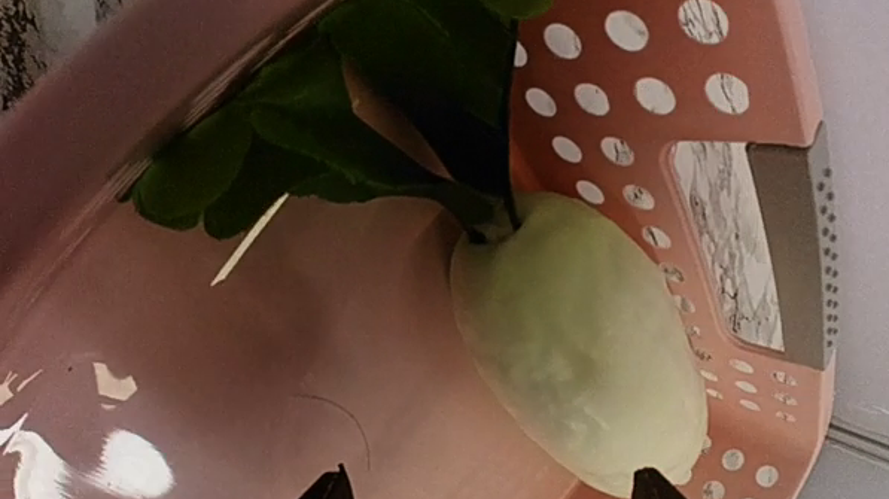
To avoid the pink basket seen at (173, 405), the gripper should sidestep right.
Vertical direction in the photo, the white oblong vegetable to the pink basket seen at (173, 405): down.
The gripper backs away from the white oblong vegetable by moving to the left.
